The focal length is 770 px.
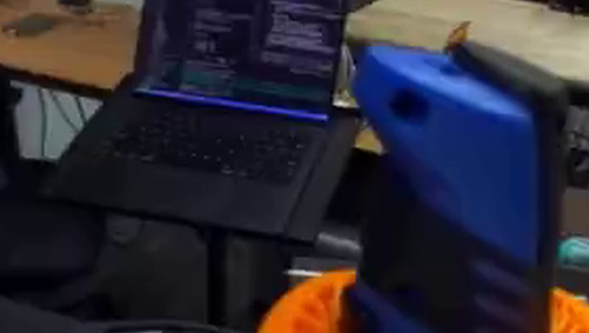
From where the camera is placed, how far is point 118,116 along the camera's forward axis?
1165mm

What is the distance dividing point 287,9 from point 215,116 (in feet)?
0.611

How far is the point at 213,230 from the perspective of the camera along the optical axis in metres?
0.993

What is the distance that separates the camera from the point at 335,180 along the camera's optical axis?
1.043 metres

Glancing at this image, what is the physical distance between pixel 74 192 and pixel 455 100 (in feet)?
3.092

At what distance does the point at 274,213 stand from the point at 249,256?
56.8cm

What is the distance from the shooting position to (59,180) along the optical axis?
41.90 inches

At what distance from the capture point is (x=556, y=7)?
8.683ft

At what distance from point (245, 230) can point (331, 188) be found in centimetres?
13.2

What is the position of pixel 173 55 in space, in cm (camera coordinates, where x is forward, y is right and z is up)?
(119.5, -17.1, 16.0)

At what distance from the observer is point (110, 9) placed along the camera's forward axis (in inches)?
85.63

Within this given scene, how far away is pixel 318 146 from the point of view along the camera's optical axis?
1095 mm

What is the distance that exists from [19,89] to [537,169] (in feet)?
7.474

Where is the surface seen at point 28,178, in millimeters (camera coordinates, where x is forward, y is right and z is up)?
(1705, -534, -29)

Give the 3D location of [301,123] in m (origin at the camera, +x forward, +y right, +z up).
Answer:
(1.135, 0.013, 0.061)

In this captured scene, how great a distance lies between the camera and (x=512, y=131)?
0.153m

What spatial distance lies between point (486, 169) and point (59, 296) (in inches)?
66.19

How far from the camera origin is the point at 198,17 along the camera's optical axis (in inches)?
46.73
